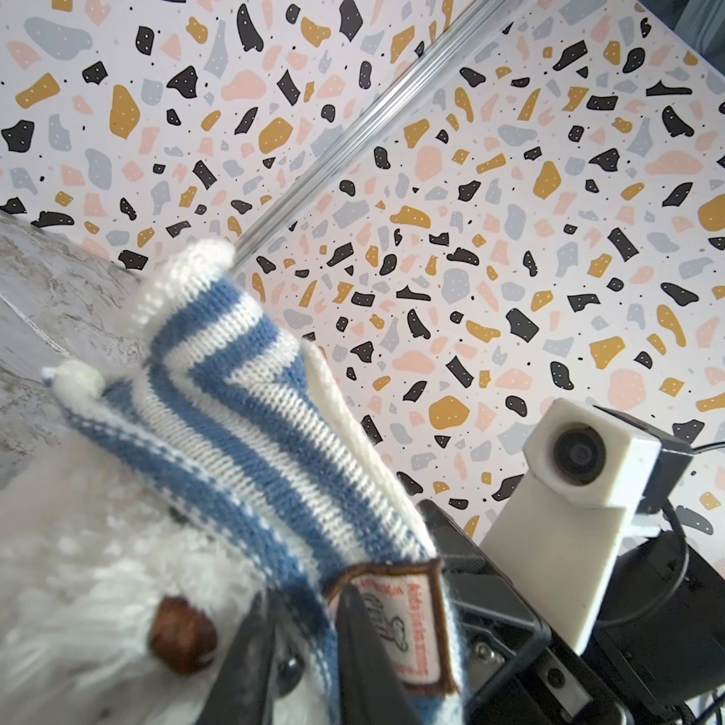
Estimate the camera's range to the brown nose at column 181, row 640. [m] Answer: Approximately 0.087 m.
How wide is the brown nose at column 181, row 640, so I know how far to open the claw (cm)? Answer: It's about 1.5 cm across.
